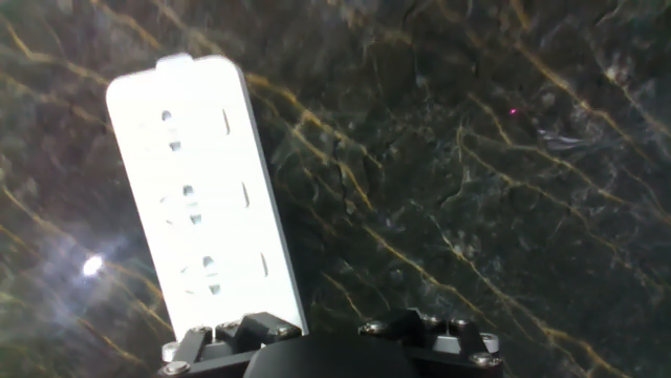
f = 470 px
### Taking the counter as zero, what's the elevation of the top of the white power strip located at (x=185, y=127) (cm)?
3.1

